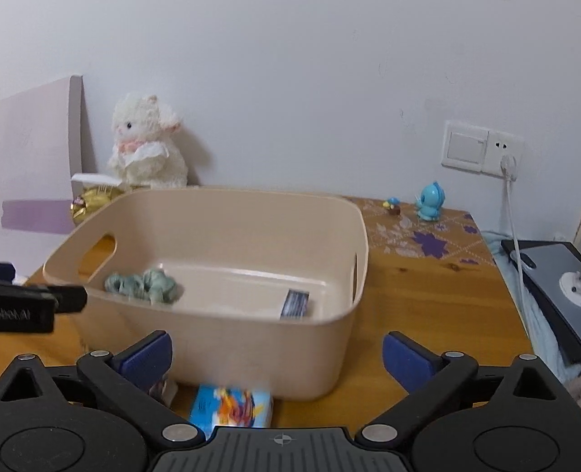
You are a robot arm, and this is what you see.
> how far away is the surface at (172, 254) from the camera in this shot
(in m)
The estimated depth of the surface at (172, 254) from the camera is 0.450 metres.
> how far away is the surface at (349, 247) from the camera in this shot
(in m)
The estimated depth of the surface at (349, 247) from the camera is 0.371 metres.
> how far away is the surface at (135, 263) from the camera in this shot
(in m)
The estimated depth of the surface at (135, 263) from the camera is 0.422 metres.
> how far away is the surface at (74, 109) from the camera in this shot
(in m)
The estimated depth of the surface at (74, 109) from the camera is 0.630 metres.
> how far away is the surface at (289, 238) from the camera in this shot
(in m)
The estimated depth of the surface at (289, 238) from the camera is 0.412 metres.
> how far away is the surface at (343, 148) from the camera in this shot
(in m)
The estimated depth of the surface at (343, 148) from the camera is 0.632 metres.
